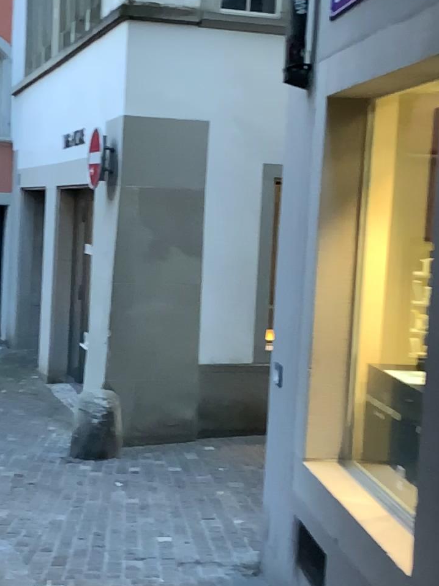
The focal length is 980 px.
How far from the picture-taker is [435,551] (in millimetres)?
3068

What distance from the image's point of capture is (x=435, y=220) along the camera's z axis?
10.5 ft

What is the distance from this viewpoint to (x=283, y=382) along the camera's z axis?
4845 mm

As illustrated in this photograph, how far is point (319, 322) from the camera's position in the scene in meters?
4.80

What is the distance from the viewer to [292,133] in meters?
4.85

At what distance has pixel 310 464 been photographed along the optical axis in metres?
4.68
